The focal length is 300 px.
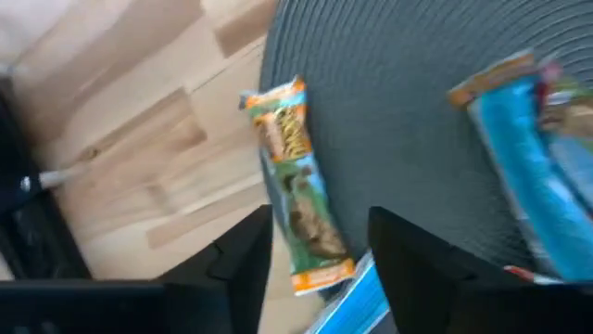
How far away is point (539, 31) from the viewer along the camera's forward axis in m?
0.16

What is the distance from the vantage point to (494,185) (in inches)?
7.06

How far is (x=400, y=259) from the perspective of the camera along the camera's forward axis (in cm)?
8.0

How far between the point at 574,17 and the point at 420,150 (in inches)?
3.96

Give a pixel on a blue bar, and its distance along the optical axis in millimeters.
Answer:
(526,159), 150 millimeters

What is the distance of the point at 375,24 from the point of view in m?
0.18

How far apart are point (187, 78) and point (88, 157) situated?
12.8 cm

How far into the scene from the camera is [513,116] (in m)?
0.15

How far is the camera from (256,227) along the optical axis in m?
0.09

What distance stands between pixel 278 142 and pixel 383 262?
117 millimetres

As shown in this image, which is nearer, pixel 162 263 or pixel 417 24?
pixel 417 24

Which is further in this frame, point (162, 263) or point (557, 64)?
point (162, 263)

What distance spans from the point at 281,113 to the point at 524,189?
0.464ft

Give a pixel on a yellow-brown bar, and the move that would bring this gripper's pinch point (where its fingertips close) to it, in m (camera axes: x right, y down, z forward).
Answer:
(296, 189), offset (-0.012, -0.006, 0.087)

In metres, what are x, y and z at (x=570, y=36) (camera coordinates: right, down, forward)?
(0.143, -0.070, 0.156)

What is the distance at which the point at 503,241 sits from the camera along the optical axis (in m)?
0.18

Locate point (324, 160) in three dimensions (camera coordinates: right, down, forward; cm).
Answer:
(1.8, -0.7, 20.6)

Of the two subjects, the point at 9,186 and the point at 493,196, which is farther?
the point at 9,186

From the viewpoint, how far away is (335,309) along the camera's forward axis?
0.664 ft
